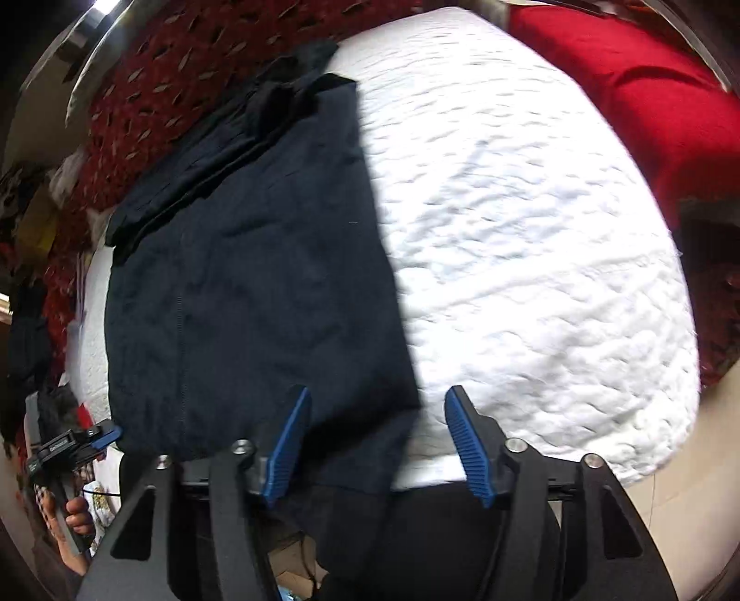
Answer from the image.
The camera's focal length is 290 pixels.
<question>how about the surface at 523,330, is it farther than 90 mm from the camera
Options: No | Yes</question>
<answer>Yes</answer>
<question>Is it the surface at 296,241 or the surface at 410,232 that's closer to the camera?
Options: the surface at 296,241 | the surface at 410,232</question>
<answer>the surface at 410,232</answer>
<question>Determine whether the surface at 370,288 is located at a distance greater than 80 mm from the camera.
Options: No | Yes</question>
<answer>Yes</answer>
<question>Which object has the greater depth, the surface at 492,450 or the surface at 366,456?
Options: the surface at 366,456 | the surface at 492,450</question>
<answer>the surface at 366,456</answer>
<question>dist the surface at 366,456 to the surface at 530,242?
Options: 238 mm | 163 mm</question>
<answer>163 mm</answer>
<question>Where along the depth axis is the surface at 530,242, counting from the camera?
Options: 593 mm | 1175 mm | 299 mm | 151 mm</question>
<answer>151 mm</answer>
